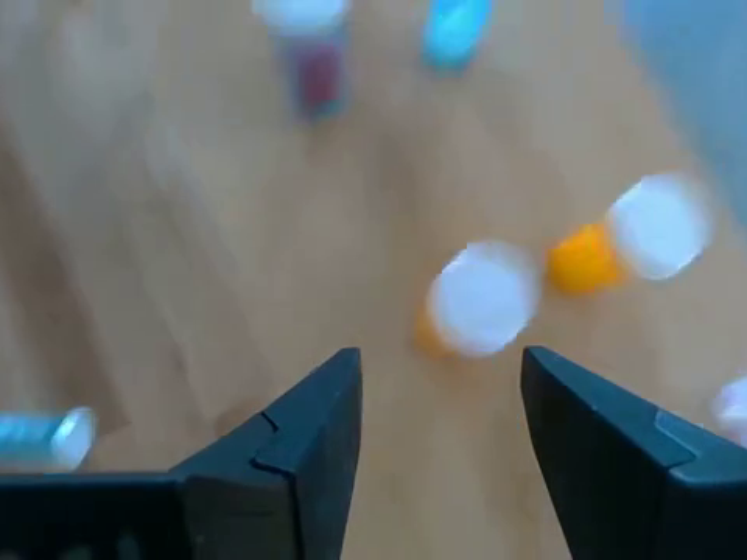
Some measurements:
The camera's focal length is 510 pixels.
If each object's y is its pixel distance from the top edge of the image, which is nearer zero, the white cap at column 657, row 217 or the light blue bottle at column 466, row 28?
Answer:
the light blue bottle
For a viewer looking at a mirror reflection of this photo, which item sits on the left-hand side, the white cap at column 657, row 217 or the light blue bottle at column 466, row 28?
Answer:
the white cap
